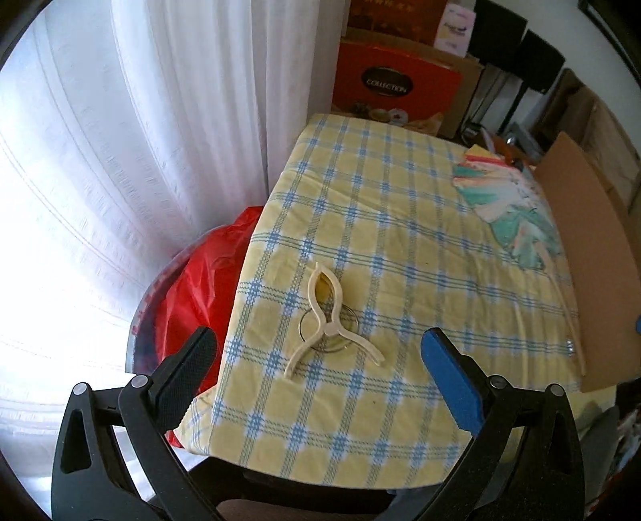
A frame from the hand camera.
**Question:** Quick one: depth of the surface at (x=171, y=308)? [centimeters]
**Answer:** The camera is 27.8cm from the surface at (x=171, y=308).

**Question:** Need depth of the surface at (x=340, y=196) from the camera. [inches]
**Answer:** Estimated at 9.0in.

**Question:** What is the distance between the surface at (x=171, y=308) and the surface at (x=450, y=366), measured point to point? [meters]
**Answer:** 0.314m or so.

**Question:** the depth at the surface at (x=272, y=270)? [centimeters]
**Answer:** I'd estimate 19.1cm.

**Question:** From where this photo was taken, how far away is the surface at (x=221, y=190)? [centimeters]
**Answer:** The surface at (x=221, y=190) sits about 34.6cm away.

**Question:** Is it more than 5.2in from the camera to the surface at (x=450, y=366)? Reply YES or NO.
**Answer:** NO.

